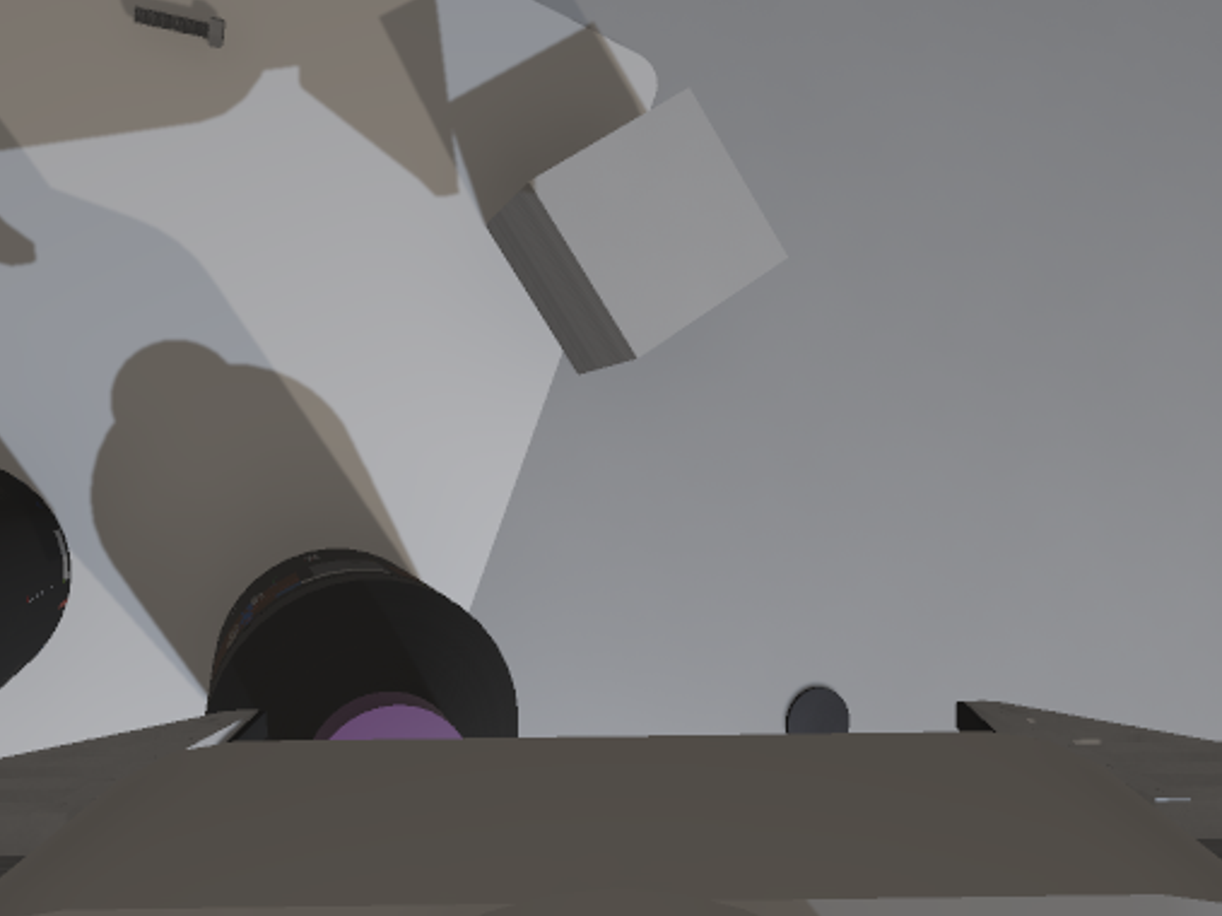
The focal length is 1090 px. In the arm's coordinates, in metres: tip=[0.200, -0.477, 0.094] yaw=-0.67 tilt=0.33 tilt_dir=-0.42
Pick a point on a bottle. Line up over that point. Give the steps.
Bottle: pixel (360, 656)
Spot straight below the gripper: (425, 591)
Gap right in the picture ≈ -0.031 m
Gap up in the picture ≈ 0.001 m
Picture right, in the arm's axes = (cos(yaw), sin(yaw)) = (cos(-0.67), sin(-0.67)) = (0.784, -0.621)
Picture up, in the arm's axes = (-sin(yaw), cos(yaw)) = (0.621, 0.784)
Move = gap right * picture right + gap up * picture up = -0.031 * (0.784, -0.621) + 0.001 * (0.621, 0.784) = (-0.024, 0.020) m
New position = tip + move = (0.200, -0.477) + (-0.024, 0.020) = (0.176, -0.457) m
Length of the move = sqrt((-0.024)^2 + 0.020^2) = 0.031 m
Already lined up (within 0.02 m)? 0.031 >= 0.02, so no
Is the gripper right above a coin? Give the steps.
Coin: pixel (818, 712)
Spot straight below the gripper: (425, 591)
Gap right in the picture ≈ 0.136 m
Gap up in the picture ≈ -0.048 m
Picture right, in the arm's axes = (cos(yaw), sin(yaw)) = (cos(-0.67), sin(-0.67)) = (0.784, -0.621)
Picture up, in the arm's axes = (-sin(yaw), cos(yaw)) = (0.621, 0.784)
Move = gap right * picture right + gap up * picture up = 0.136 * (0.784, -0.621) + (-0.048) * (0.621, 0.784) = (0.077, -0.122) m
New position = tip + move = (0.200, -0.477) + (0.077, -0.122) = (0.277, -0.599) m
Length of the move = sqrt(0.077^2 + (-0.122)^2) = 0.144 m
Lined up (within 0.02 m)? 0.144 >= 0.02, so no
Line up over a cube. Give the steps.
Cube: pixel (635, 235)
Spot straight below the gripper: (425, 591)
Gap right in the picture ≈ 0.050 m
Gap up in the picture ≈ 0.103 m
Picture right, in the arm's axes = (cos(yaw), sin(yaw)) = (cos(-0.67), sin(-0.67)) = (0.784, -0.621)
Picture up, in the arm's axes = (-sin(yaw), cos(yaw)) = (0.621, 0.784)
Move = gap right * picture right + gap up * picture up = 0.050 * (0.784, -0.621) + 0.103 * (0.621, 0.784) = (0.103, 0.050) m
New position = tip + move = (0.200, -0.477) + (0.103, 0.050) = (0.303, -0.427) m
Length of the move = sqrt(0.103^2 + 0.050^2) = 0.114 m
Already lined up (within 0.02 m)? 0.114 >= 0.02, so no
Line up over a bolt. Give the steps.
Bolt: pixel (181, 25)
Spot straight below the gripper: (425, 591)
Gap right in the picture ≈ -0.072 m
Gap up in the picture ≈ 0.168 m
Picture right, in the arm's axes = (cos(yaw), sin(yaw)) = (cos(-0.67), sin(-0.67)) = (0.784, -0.621)
Picture up, in the arm's axes = (-sin(yaw), cos(yaw)) = (0.621, 0.784)
Move = gap right * picture right + gap up * picture up = -0.072 * (0.784, -0.621) + 0.168 * (0.621, 0.784) = (0.048, 0.176) m
New position = tip + move = (0.200, -0.477) + (0.048, 0.176) = (0.248, -0.301) m
Length of the move = sqrt(0.048^2 + 0.176^2) = 0.182 m
Already lined up (within 0.02 m)? 0.182 >= 0.02, so no
